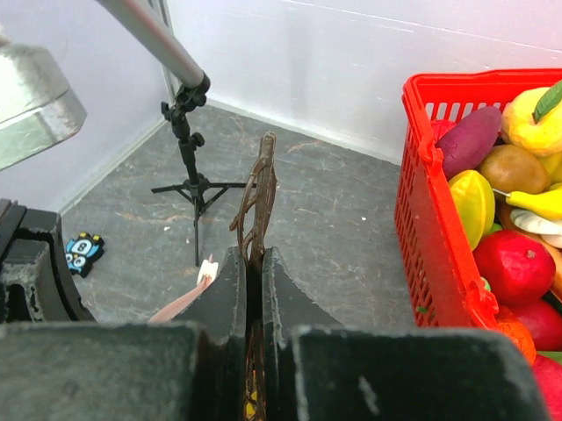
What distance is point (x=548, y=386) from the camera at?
28.5 centimeters.
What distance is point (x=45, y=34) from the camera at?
58.0 centimeters.
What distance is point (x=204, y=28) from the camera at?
74.5 centimeters.
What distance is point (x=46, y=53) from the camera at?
10.4 centimeters.
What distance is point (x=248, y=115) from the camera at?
81.0 centimeters.
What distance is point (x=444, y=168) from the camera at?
40.8 centimeters.
